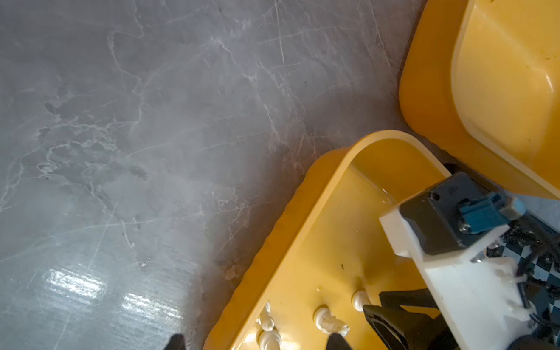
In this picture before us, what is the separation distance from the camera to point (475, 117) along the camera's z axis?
32.6 centimetres

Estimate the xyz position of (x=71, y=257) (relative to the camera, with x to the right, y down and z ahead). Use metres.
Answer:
(-0.144, 0.053, 0.183)

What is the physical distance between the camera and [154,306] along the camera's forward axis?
20.6 cm

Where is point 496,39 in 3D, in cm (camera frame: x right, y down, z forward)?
(22.9, -13.4, 33.1)

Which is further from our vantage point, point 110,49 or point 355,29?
point 355,29

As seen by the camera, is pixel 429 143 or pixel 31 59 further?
pixel 429 143

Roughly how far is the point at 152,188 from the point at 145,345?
11.2cm

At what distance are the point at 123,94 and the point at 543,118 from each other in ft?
1.49

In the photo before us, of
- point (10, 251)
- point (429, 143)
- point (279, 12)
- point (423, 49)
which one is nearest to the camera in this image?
point (10, 251)

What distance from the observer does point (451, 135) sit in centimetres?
25.4

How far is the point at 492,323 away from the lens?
16.6 centimetres

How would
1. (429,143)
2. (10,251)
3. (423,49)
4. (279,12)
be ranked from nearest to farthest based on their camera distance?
(10,251) < (279,12) < (423,49) < (429,143)

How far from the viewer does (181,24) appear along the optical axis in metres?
0.21

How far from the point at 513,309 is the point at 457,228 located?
0.06m

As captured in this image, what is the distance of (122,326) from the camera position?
0.649 feet

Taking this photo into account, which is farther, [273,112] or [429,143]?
[429,143]

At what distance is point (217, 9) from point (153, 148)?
0.355ft

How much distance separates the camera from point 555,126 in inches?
14.31

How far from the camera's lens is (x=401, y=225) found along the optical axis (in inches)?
6.81

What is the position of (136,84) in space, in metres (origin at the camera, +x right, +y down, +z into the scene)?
(-0.102, -0.059, 0.196)

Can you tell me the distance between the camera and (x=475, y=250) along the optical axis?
6.29 inches

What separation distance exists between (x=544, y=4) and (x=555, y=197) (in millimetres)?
168

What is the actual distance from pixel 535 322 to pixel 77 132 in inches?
12.04
